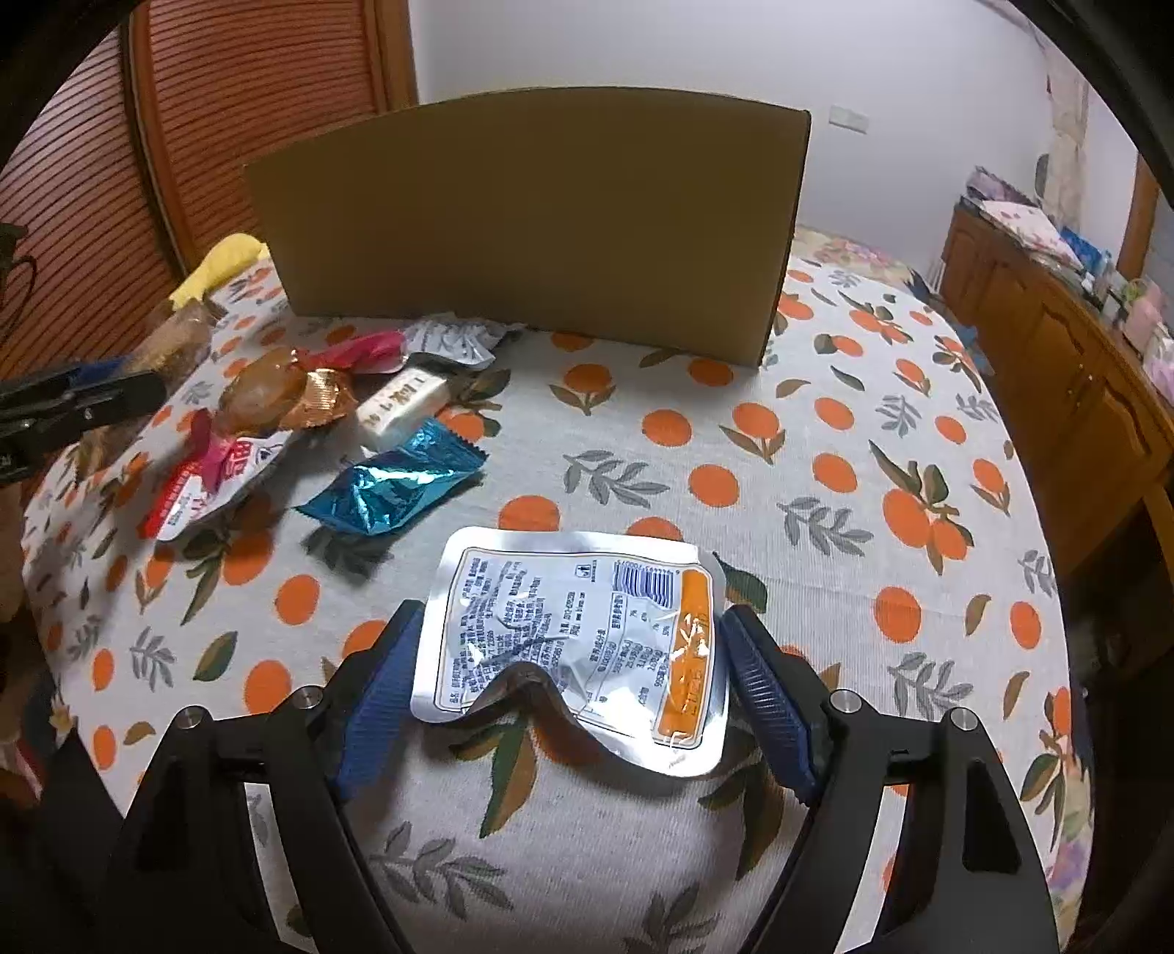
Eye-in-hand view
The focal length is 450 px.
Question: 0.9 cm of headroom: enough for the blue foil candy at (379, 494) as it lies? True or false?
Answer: False

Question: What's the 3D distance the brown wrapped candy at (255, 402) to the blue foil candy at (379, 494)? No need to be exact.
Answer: ~9 cm

